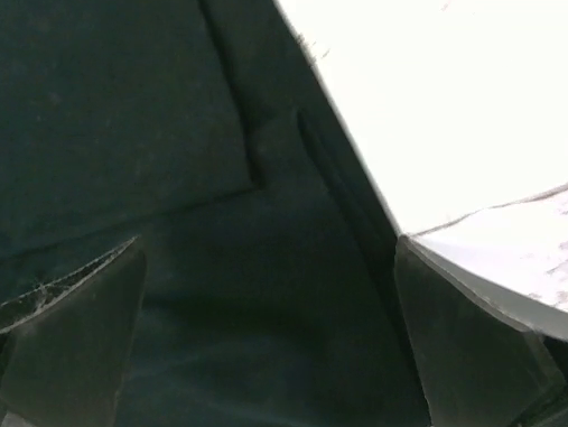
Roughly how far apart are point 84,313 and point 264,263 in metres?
0.071

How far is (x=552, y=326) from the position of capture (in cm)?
7.9

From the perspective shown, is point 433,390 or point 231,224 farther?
point 231,224

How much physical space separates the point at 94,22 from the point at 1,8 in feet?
0.124

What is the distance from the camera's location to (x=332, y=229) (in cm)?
15.3

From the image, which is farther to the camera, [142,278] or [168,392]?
[168,392]

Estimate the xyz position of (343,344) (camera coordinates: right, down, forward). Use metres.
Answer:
(0.022, 0.048, 0.165)

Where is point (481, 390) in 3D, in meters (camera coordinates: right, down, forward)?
(0.041, 0.037, 0.092)

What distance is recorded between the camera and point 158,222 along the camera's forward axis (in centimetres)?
16.3

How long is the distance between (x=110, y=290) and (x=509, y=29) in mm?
141

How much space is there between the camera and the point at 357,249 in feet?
0.507

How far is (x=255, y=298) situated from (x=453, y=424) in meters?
0.079

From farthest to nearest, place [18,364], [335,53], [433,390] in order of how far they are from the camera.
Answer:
[335,53], [433,390], [18,364]

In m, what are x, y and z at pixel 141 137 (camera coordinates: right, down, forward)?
(-0.051, -0.027, 0.154)

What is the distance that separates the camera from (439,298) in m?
0.114

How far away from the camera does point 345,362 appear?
16.7 centimetres

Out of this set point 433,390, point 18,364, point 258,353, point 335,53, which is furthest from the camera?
point 258,353

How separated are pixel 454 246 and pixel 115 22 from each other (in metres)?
0.139

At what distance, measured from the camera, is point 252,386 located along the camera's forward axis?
0.173 metres

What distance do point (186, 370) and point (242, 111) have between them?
0.338 feet

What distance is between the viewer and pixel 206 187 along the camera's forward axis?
0.155m

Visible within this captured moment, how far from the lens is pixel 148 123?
0.152 m

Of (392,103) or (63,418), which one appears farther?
(392,103)
